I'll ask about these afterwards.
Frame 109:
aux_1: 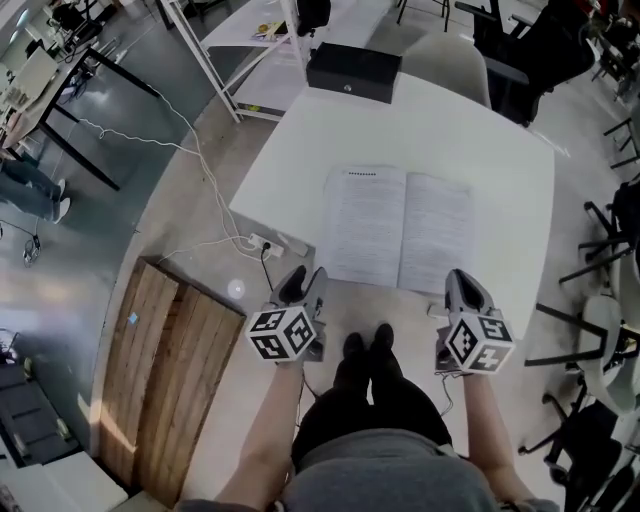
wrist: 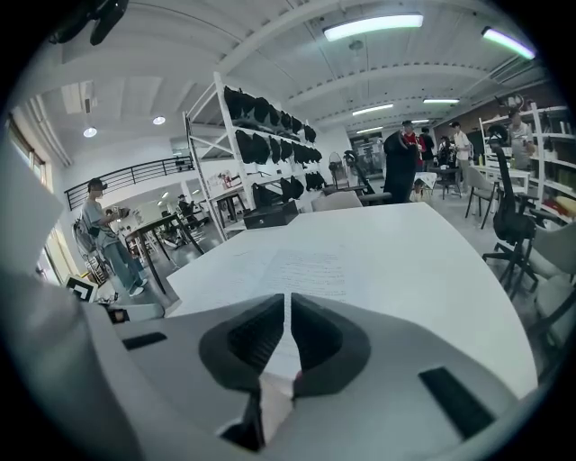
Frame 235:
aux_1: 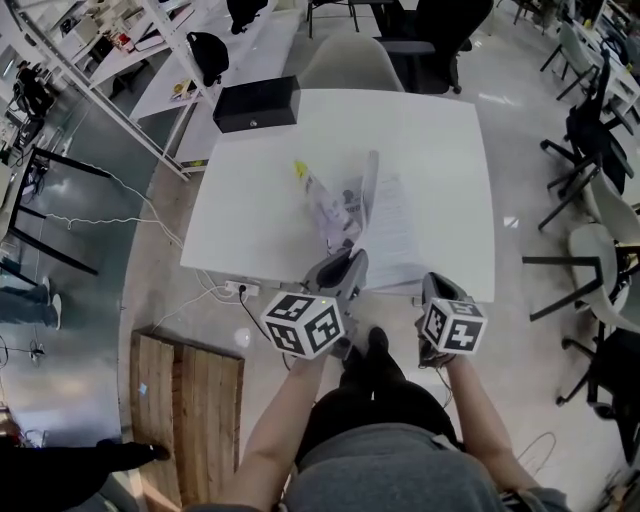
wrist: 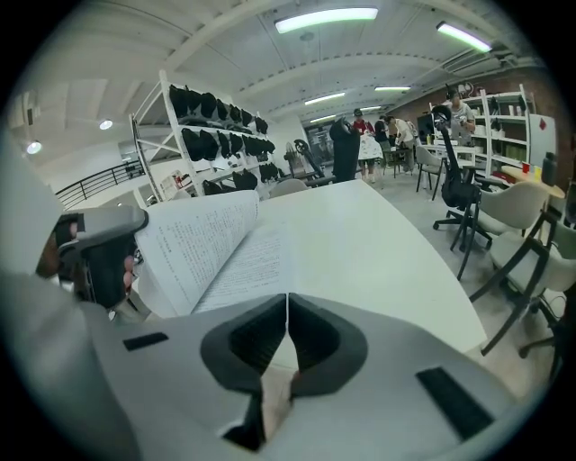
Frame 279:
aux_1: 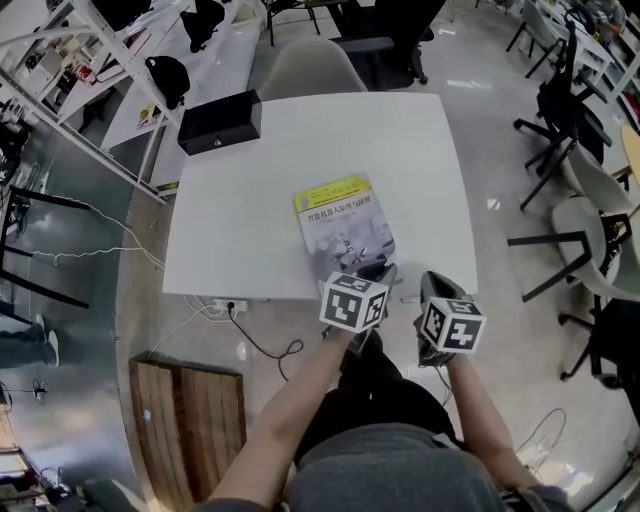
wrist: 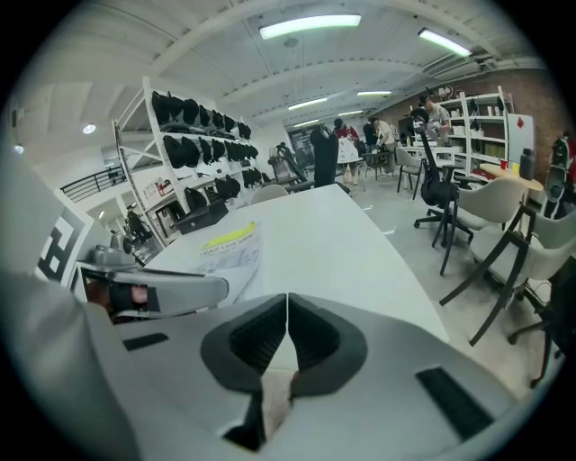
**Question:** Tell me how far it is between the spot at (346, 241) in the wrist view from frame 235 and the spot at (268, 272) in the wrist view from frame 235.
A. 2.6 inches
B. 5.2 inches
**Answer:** B

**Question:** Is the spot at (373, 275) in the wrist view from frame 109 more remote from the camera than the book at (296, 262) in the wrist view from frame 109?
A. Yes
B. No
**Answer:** B

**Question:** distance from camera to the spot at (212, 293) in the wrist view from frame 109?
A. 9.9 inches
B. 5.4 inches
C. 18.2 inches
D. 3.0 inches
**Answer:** A

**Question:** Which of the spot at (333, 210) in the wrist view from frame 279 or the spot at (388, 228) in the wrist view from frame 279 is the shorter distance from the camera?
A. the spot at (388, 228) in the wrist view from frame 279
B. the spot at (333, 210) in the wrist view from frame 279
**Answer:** B

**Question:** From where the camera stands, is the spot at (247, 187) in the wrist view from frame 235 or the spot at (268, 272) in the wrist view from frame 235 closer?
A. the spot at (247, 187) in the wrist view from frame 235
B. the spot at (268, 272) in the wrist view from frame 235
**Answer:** B

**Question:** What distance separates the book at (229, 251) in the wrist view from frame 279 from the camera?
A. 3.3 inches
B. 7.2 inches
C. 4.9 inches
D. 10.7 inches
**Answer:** D

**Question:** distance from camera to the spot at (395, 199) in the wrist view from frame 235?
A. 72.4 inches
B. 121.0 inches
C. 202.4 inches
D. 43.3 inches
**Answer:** A

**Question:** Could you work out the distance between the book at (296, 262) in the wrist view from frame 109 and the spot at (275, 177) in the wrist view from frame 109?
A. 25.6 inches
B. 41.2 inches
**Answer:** B

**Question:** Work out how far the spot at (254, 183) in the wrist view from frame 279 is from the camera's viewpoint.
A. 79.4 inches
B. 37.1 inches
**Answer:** A

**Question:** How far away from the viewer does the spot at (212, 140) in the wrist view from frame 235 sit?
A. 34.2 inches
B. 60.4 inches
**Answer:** A

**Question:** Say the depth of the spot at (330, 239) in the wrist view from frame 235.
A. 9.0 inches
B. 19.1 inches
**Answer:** A

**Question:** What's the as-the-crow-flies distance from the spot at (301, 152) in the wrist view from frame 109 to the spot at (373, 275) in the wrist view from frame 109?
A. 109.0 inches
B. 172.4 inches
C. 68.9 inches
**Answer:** C

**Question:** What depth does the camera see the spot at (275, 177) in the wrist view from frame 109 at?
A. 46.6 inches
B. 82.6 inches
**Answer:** A

